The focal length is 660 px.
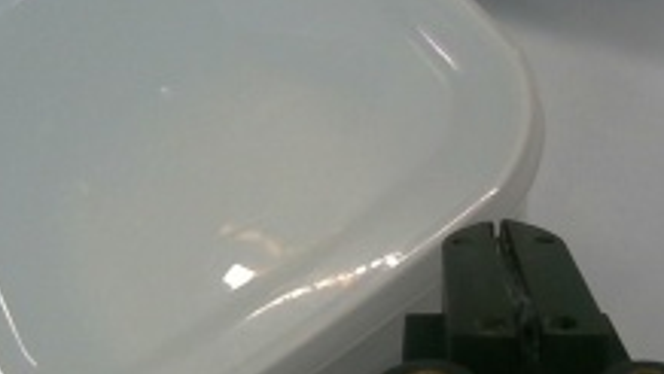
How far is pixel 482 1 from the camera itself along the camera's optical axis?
0.215m

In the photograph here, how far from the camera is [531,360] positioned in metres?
0.075

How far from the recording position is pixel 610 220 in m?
0.164

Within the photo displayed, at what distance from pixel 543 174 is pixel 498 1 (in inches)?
2.66

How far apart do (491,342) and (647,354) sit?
8.9 centimetres

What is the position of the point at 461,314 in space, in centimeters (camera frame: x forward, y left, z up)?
(8.2, -1.6, -1.6)

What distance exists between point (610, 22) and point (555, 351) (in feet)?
0.506

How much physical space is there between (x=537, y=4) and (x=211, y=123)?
108 mm

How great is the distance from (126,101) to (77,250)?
45 millimetres

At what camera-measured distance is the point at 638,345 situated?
145mm

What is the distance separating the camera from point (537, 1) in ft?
0.687

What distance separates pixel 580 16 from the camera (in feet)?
0.661

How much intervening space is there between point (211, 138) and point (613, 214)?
0.109 meters

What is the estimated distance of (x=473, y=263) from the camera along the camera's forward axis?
0.319 feet

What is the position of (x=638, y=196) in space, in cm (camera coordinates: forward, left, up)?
(16.5, -8.1, -0.2)

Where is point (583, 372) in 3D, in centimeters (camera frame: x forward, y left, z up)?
(7.3, -2.9, -2.2)

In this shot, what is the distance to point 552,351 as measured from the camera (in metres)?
0.073

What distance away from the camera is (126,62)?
0.203 m
